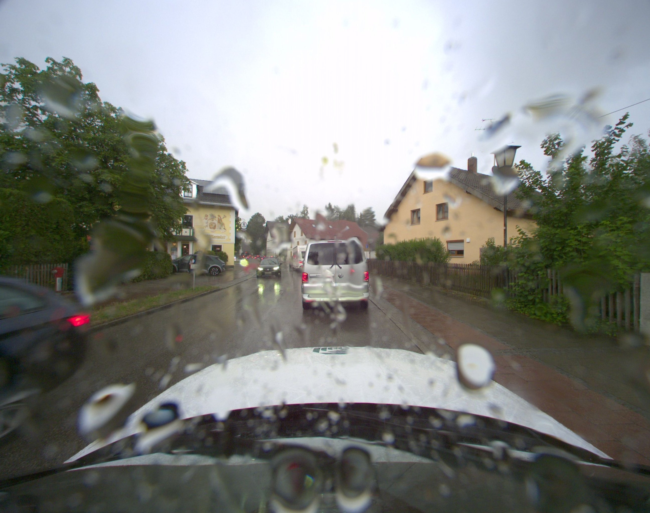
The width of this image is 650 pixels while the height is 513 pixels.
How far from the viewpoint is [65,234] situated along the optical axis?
28.5 feet

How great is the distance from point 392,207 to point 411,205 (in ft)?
6.17

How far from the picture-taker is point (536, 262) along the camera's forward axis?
5.60 meters

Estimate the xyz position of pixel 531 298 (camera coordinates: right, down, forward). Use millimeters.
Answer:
(4692, 1000, 5648)

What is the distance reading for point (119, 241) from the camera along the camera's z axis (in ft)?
38.8

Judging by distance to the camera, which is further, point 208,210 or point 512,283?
point 208,210

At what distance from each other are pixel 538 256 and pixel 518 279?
70 cm

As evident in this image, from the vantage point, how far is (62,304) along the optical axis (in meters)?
2.57

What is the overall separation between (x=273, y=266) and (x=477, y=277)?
13656mm

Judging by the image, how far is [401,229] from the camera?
2098cm

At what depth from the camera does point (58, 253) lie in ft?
27.7

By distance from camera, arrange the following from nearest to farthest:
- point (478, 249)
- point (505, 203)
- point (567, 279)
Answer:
point (567, 279)
point (505, 203)
point (478, 249)

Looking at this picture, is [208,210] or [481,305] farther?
[208,210]

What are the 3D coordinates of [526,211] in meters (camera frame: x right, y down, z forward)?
(4.90, -1.08, 6.04)

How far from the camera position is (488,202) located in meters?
13.6

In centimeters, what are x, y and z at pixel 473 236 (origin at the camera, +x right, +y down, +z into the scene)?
(889, -113, 1505)

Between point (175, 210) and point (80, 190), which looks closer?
point (80, 190)

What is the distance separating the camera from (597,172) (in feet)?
15.9

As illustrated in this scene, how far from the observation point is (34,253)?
767 cm

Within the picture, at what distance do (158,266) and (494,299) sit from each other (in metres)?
16.3

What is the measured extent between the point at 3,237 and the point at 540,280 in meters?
14.0

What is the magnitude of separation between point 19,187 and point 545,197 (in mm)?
16465

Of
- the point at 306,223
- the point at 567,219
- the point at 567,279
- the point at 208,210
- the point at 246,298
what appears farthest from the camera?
the point at 306,223
